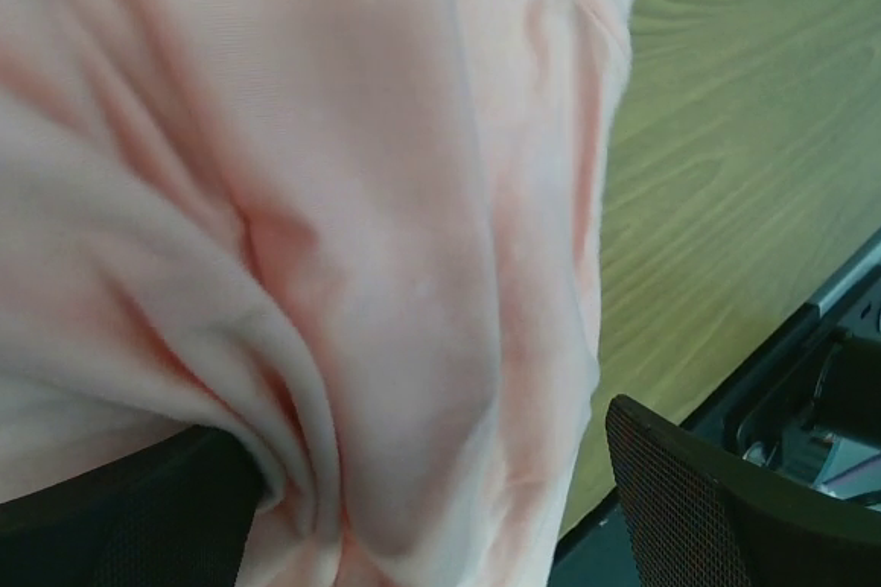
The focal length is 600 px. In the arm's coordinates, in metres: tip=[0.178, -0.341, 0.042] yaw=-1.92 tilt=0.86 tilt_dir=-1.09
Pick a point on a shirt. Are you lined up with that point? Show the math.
Shirt: at (350, 234)
Going straight down, the gripper lands at: (434, 409)
Error right in the picture ~ -0.017 m
Error up in the picture ~ 0.045 m
Picture right, in the arm's axes = (cos(yaw), sin(yaw)) = (cos(-1.92), sin(-1.92)) = (-0.342, -0.940)
Picture up, in the arm's axes = (-sin(yaw), cos(yaw)) = (0.940, -0.342)
Move = error right * picture right + error up * picture up = -0.017 * (-0.342, -0.940) + 0.045 * (0.940, -0.342) = (0.048, 0.001) m
Target = tip + move = (0.178, -0.341) + (0.048, 0.001) = (0.226, -0.340) m
Distance to move = sqrt(0.048**2 + 0.001**2) = 0.048 m
Lined up (within 0.02 m)? 0.048 >= 0.02, so no
